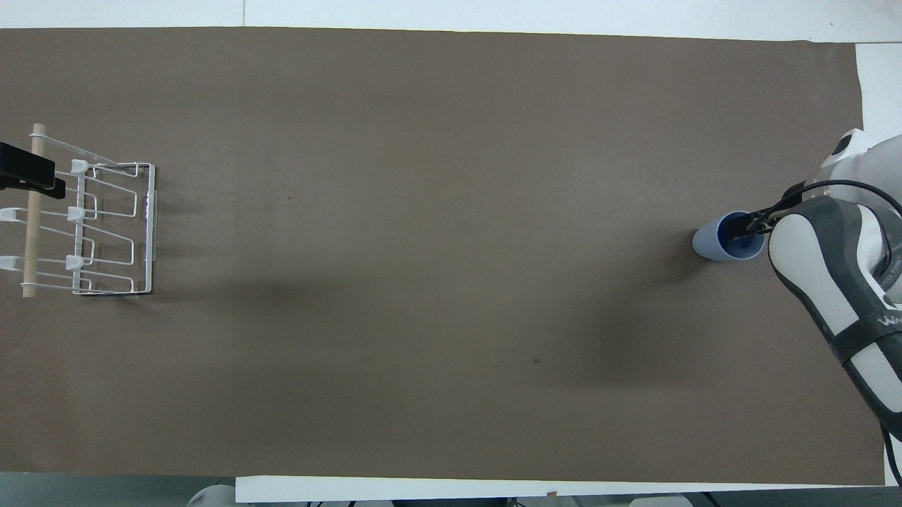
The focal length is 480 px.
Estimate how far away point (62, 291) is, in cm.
84.0
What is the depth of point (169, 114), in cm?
87.5
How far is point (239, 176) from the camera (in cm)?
85.5
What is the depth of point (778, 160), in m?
0.876
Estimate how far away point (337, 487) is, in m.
0.815
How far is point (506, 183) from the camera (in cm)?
86.8
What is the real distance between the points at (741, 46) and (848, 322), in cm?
66.3
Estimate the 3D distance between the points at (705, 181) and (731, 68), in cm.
21.7
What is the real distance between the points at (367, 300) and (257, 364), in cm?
21.6
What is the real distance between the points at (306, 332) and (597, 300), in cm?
51.3
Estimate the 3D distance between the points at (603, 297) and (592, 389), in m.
0.161
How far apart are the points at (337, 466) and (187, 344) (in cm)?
33.4
